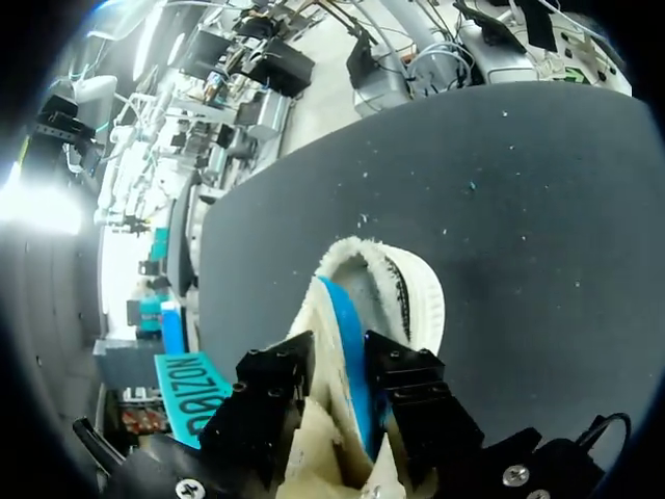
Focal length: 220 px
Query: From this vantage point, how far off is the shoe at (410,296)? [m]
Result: about 0.100 meters
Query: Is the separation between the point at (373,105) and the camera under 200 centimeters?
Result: yes
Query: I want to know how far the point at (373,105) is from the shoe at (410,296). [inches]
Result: about 35.6 inches
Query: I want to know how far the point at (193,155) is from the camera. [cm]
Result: about 277.5 centimeters
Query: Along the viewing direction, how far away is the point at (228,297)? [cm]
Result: about 35.6 centimeters
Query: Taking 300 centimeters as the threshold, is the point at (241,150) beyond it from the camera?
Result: no
